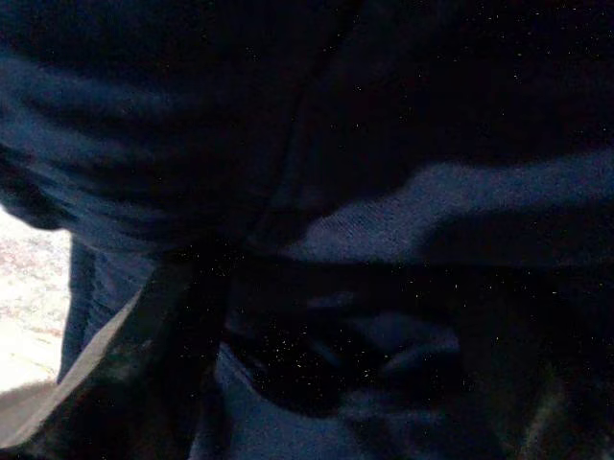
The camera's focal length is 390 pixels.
The point at column 482, row 359 or the point at column 258, row 356, farther from camera? Answer in JSON. Answer: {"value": "point at column 258, row 356"}
Which one is closer up, the point at column 267, row 324 or the point at column 374, row 246? Answer in JSON. Answer: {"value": "point at column 374, row 246"}
Is the point at column 296, row 153 or is the point at column 340, row 301 the farther one from the camera? Answer in JSON. Answer: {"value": "point at column 340, row 301"}
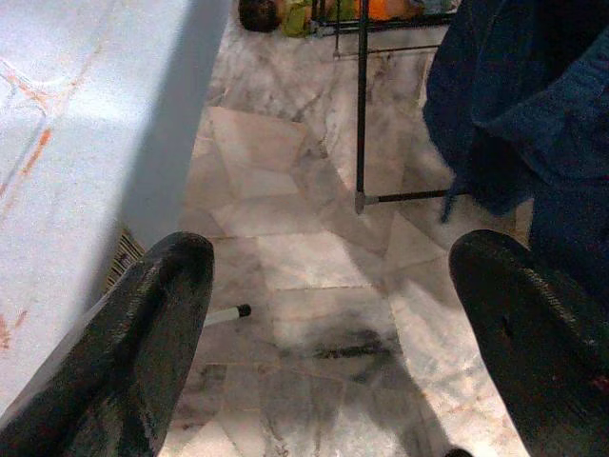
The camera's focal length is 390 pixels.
The point at column 135, row 208 or the point at column 454, row 253, farther from camera? Answer in JSON. Answer: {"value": "point at column 135, row 208"}
Which one is closer up, the point at column 114, row 31 or the point at column 141, row 250? Answer in JSON. Answer: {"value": "point at column 141, row 250"}
Is the point at column 68, row 74 or is the point at column 351, row 216 the farther one from the camera? Answer in JSON. Answer: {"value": "point at column 351, row 216"}
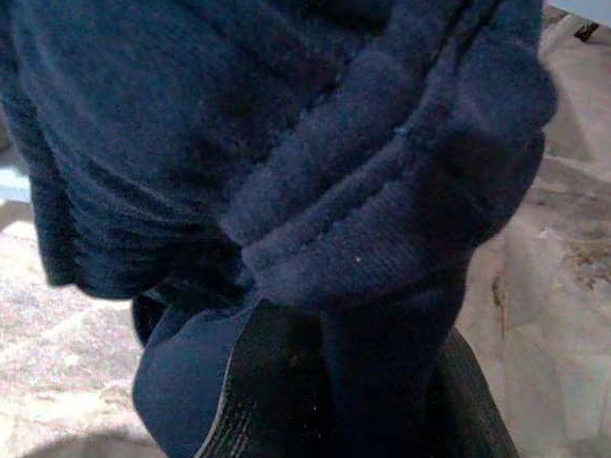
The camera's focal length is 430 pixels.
The point at column 275, row 399 or the point at column 579, row 188, farther from camera? Answer in JSON. Answer: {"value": "point at column 579, row 188"}
Which one is closer up, the point at column 340, row 193 or the point at column 120, row 215? Answer in JSON. Answer: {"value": "point at column 340, row 193"}
Is the point at column 277, row 332 or is the point at column 544, row 370 the farther one from the camera? Answer in JSON. Answer: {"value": "point at column 544, row 370"}
